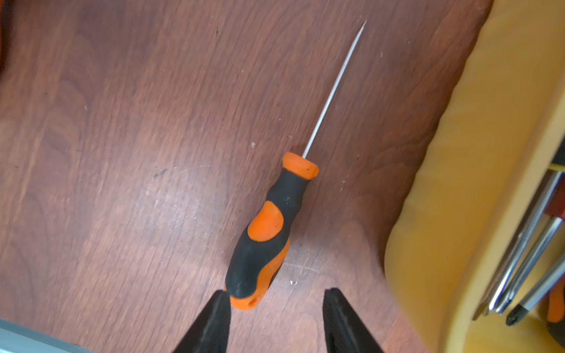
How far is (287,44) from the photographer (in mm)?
120

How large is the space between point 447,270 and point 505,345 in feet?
0.372

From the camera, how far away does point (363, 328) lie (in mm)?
71

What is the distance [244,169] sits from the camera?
127mm

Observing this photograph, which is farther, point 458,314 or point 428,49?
point 428,49

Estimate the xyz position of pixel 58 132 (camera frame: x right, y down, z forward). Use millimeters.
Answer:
(-114, -21, 115)

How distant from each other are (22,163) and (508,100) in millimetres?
220

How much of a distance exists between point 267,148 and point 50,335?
0.162 metres

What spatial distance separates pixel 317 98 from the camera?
125 mm

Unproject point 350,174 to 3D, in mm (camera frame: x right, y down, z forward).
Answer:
(39, -2, 132)

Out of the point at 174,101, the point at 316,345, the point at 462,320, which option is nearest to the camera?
the point at 462,320

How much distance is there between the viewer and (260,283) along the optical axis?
121 mm

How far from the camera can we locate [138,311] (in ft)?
0.442

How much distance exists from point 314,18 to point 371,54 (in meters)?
0.036

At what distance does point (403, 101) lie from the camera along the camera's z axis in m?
0.129

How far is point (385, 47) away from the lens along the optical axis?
12.4 cm

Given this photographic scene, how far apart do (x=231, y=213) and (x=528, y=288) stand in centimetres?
18.1

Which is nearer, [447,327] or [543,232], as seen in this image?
[447,327]

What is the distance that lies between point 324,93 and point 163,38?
86mm

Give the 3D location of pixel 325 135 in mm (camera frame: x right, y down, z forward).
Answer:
(24, -21, 128)

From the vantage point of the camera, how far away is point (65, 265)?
0.414ft

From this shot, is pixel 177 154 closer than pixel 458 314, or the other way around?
pixel 458 314

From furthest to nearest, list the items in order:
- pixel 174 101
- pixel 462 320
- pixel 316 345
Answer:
pixel 316 345, pixel 174 101, pixel 462 320
